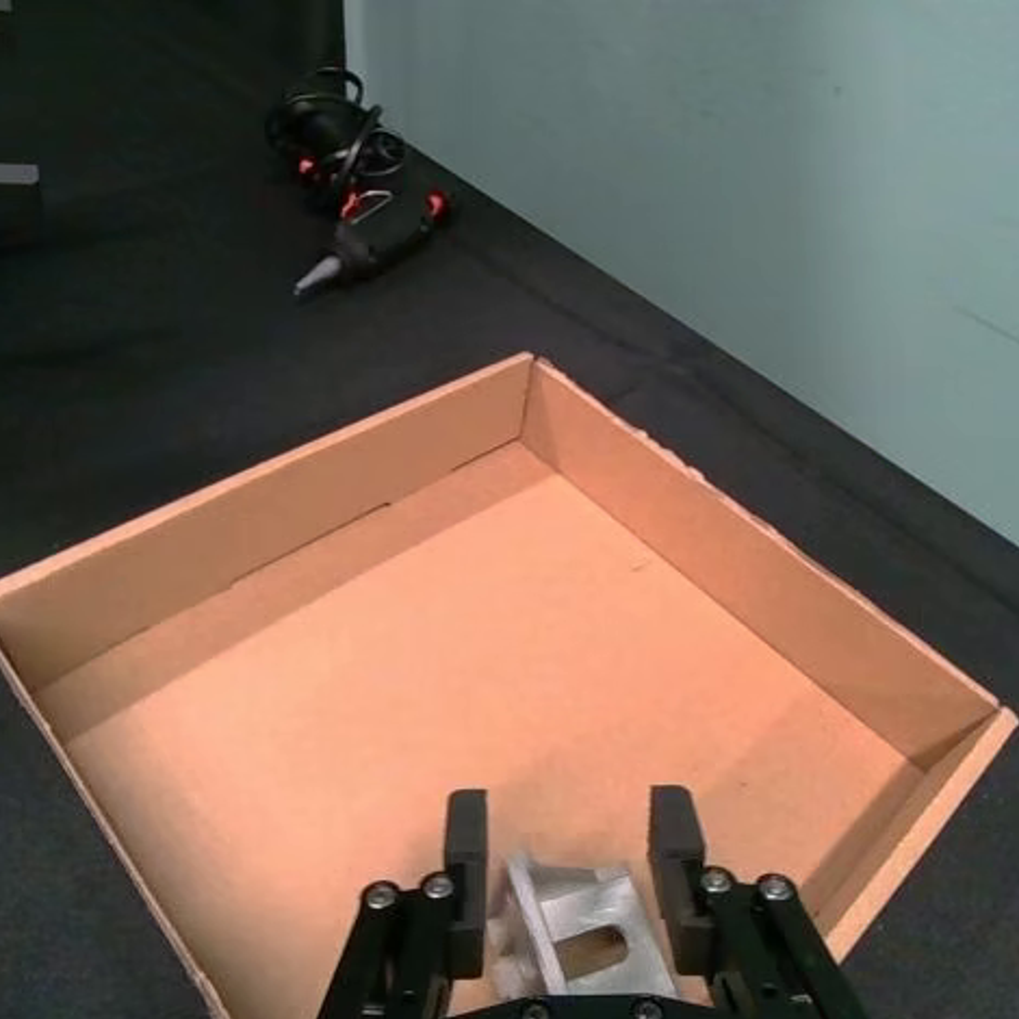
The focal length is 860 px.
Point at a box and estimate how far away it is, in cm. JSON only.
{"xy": [475, 590], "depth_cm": 29.0}
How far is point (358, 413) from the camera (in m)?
0.348
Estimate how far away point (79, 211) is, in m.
0.422
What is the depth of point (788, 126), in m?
0.627
